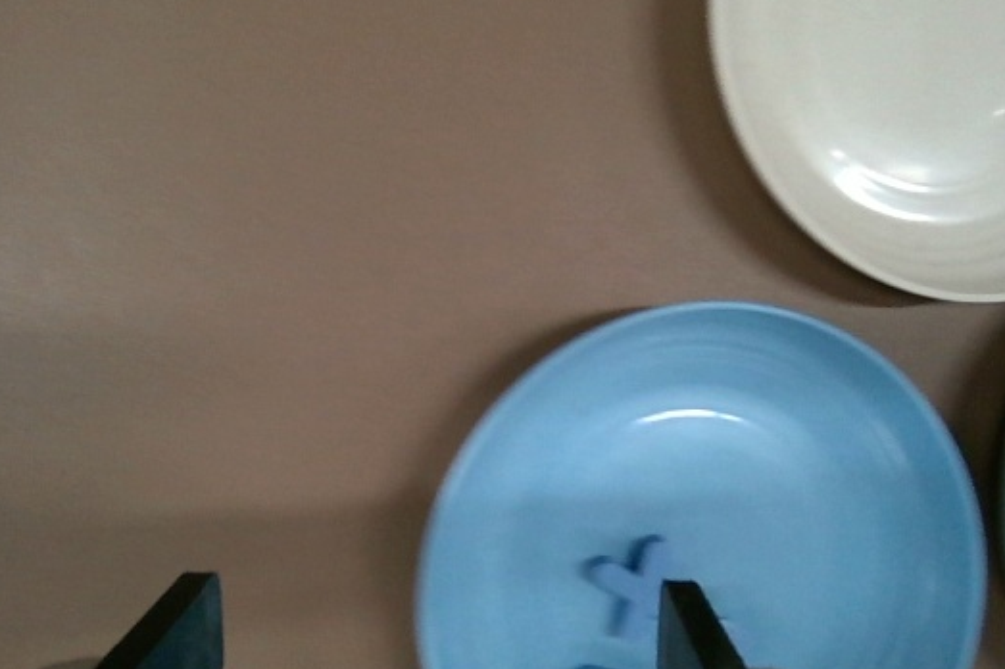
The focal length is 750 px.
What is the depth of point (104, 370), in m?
0.24
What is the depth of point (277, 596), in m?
0.25
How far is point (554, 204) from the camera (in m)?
0.26
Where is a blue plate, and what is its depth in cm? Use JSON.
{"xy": [736, 448], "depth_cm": 26.8}
